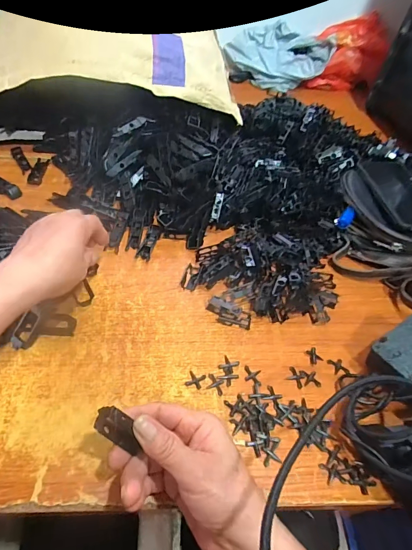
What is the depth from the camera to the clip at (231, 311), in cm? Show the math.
Edges: (206, 305), (251, 319)
Real size across the line of sight ~ 5.6 cm
Size in the image = sqrt((251 - 206)**2 + (319 - 305)**2) = 47 px
Focal length ~ 350 px
Distance from the camera = focal length * real size / size in the image = 350 * 5.6 / 47 = 41.7 cm
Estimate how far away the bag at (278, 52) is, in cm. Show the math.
Edges: (227, 42), (320, 75)
Real size across the line of sight ~ 25.2 cm
Size in the image = sqrt((320 - 227)**2 + (75 - 42)**2) = 99 px
Distance from the camera = focal length * real size / size in the image = 350 * 25.2 / 99 = 89.1 cm
